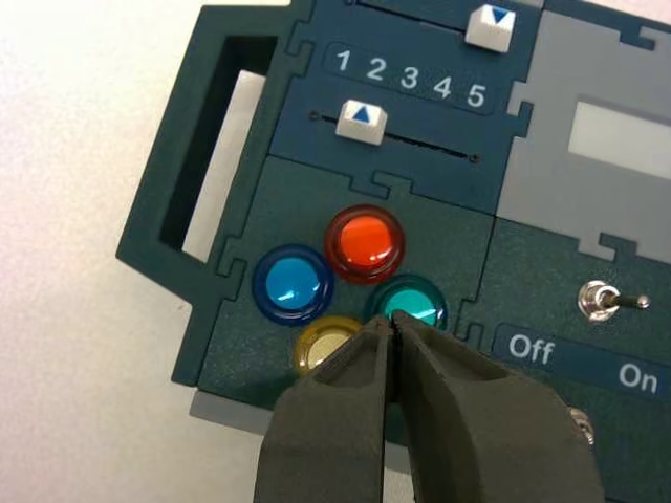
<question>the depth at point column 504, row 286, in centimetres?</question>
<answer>18.4 cm.</answer>
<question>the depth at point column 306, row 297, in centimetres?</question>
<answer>18.0 cm.</answer>
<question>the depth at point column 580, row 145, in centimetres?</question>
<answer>19.3 cm.</answer>
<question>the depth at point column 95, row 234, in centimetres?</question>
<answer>27.9 cm.</answer>
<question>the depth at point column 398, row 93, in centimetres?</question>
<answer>19.6 cm.</answer>
